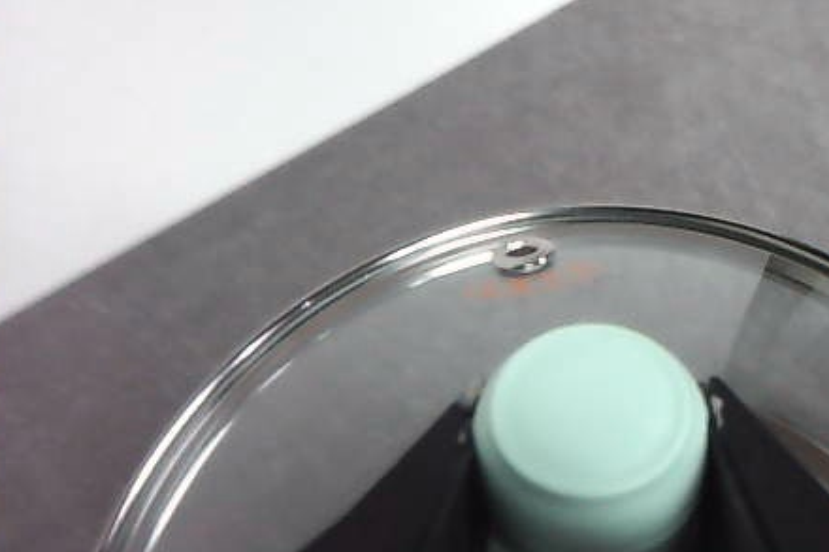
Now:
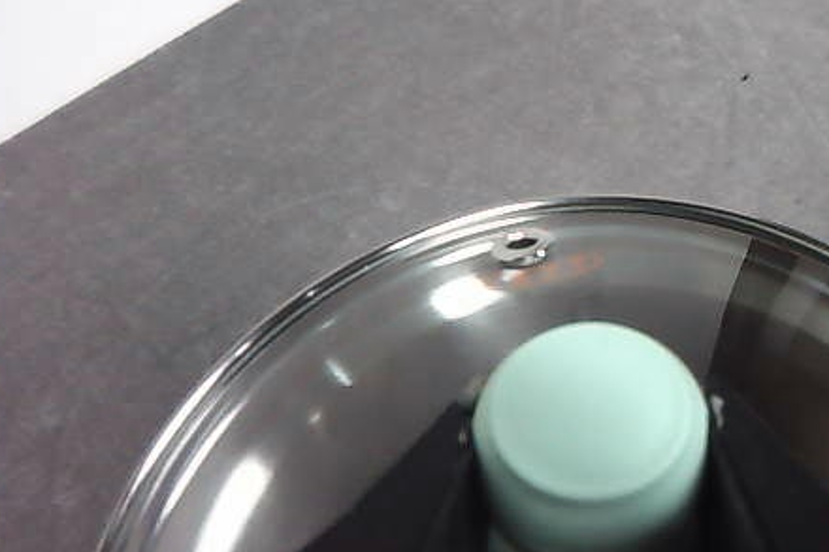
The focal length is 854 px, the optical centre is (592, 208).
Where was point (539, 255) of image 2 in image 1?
moved
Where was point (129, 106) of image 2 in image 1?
[215, 235]
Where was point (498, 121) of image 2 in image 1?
hidden
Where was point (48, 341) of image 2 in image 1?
[136, 445]
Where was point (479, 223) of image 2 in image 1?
moved
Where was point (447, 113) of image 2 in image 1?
hidden
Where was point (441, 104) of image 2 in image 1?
hidden
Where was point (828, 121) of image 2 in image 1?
hidden
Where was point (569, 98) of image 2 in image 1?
hidden
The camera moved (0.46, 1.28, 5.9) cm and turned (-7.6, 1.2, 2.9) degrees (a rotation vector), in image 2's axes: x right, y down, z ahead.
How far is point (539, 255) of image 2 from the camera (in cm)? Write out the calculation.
In image 1: it moved, so can't triangulate
Depth by eye ≈ 18.6 cm
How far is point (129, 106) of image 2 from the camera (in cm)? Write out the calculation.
In image 1: (215, 235)
Lens distortion: small
Without the rotation = (215, 235) rotated by (7.6, -1.2, -2.9) degrees = (191, 141)
Disparity in x = 191 - 129 = 62 px
Pixels from centre = 191 - 592 = -401 px
Depth = (focal length · move right - pixels from centre · move ahead) / disparity = (854 · 0.46 - (-401) · 5.9) / 62 = (392.84 - (-2365.9)) / 62 = 2758.74 / 62 = 44.5 cm
